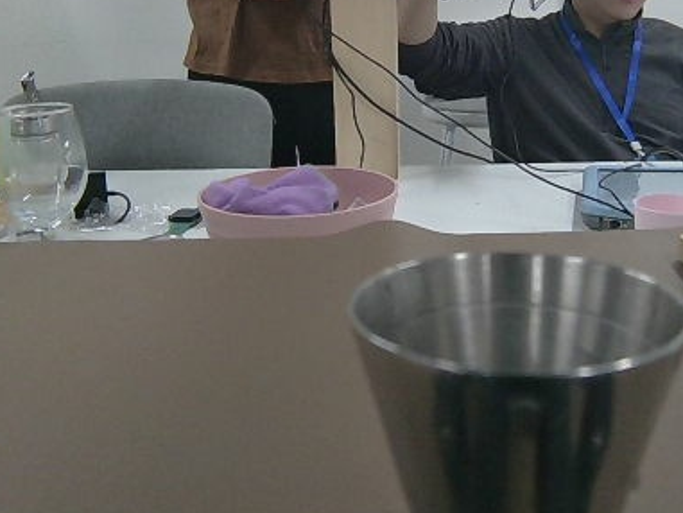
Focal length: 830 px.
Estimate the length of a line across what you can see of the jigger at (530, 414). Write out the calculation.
Real size ≈ 5.9 cm
Edge pixels: (380, 414), (655, 414)
Size in the image = 655 − 380 = 275 px
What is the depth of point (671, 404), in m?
0.40
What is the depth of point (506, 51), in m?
1.61
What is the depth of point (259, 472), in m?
0.35
